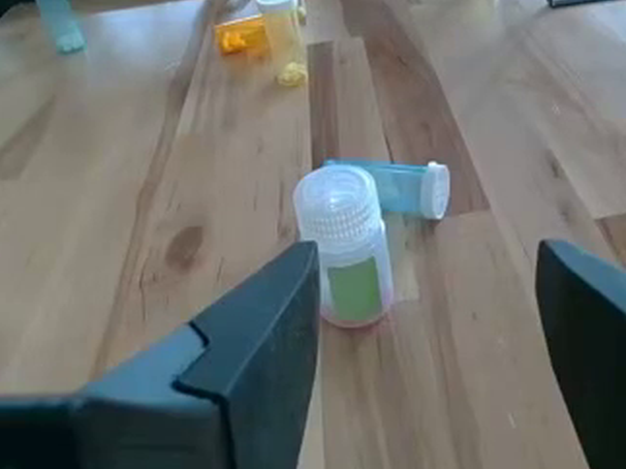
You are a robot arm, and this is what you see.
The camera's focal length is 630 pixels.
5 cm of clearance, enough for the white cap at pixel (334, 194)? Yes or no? yes
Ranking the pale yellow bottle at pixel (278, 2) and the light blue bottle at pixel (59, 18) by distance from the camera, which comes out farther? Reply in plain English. That's the light blue bottle.
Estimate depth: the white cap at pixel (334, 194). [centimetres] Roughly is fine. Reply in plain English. 23 cm or so.
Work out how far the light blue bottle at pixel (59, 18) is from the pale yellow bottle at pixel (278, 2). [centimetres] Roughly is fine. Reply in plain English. approx 24 cm
